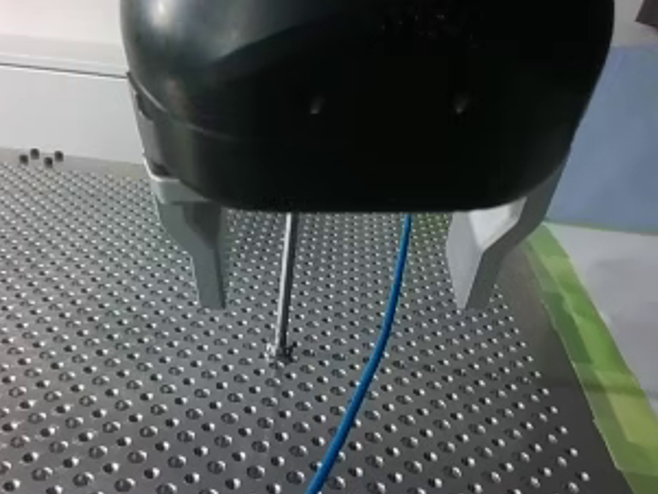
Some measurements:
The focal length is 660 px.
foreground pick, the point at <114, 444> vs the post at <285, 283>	the point at <114, 444>
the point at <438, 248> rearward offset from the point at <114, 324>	20.4 centimetres
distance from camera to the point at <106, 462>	31.7 centimetres
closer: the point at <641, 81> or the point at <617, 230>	the point at <617, 230>
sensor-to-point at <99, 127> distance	124.7 centimetres
